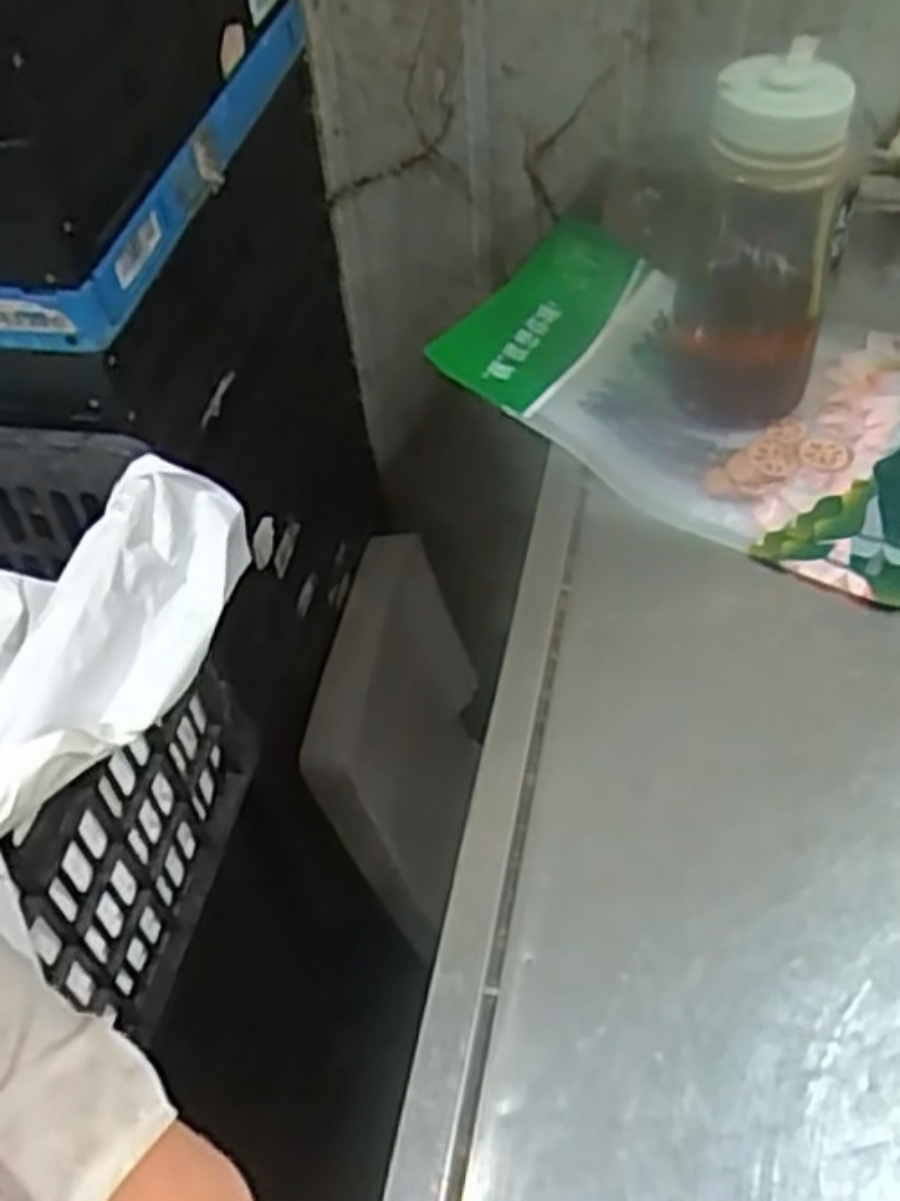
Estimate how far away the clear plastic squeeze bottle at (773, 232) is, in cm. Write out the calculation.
Opposite edges: (798, 37), (725, 426)
Actual span ≈ 22.0 cm
Span in pixels = √((798 − 725)² + (426 − 37)²) = 396 px
Focal length ≈ 1090 px
Depth = focal length × actual span ÷ span in pixels = 1090 × 22.0 ÷ 396 = 60.6 cm
